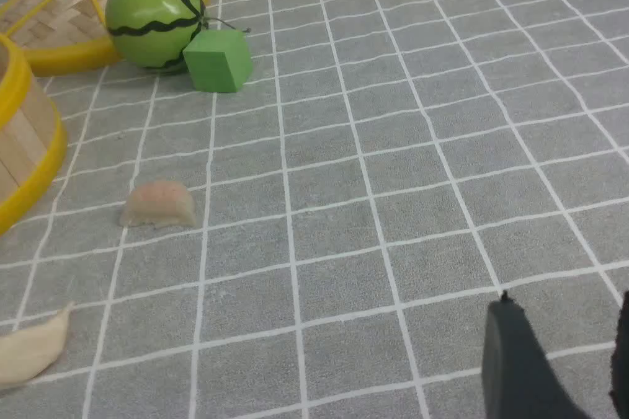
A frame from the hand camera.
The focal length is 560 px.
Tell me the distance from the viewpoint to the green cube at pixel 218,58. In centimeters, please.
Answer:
Estimated at 40.8 cm.
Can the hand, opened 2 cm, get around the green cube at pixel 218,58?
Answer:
no
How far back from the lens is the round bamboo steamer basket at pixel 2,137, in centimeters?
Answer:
It's roughly 33.7 cm from the lens.
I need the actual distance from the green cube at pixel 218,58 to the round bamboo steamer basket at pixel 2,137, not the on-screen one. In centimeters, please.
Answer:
My estimate is 14.8 cm.
